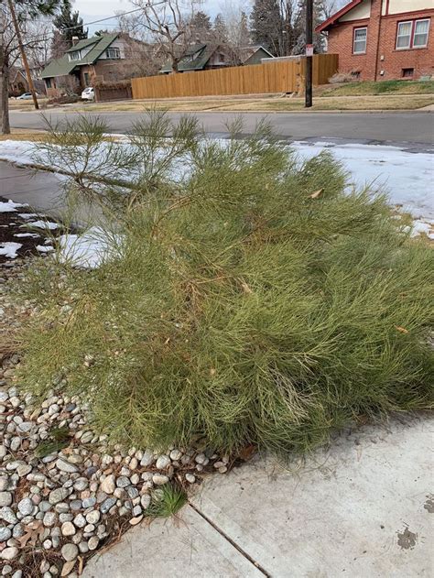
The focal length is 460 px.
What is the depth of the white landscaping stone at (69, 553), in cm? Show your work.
Edges: (69, 543), (69, 561)
Real size ≈ 7.3 cm
Apparent size = 561 - 543 = 18 px
Distance = focal length · real size / apparent size = 460 · 7.3 / 18 = 186.6 cm
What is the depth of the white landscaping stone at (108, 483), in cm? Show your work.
Edges: (109, 474), (109, 494)
Real size ≈ 8.8 cm
Apparent size = 494 - 474 = 20 px
Distance = focal length · real size / apparent size = 460 · 8.8 / 20 = 202.4 cm
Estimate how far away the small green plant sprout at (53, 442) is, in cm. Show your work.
Edges: (35, 455), (69, 429)
Real size ≈ 21.9 cm
Apparent size = √((69 - 35)² + (455 - 429)²) = 43 px
Distance = focal length · real size / apparent size = 460 · 21.9 / 43 = 234.3 cm
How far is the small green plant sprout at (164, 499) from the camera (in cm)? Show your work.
Edges: (151, 499), (187, 499)
Real size ≈ 15.6 cm
Apparent size = 187 - 151 = 36 px
Distance = focal length · real size / apparent size = 460 · 15.6 / 36 = 199.3 cm
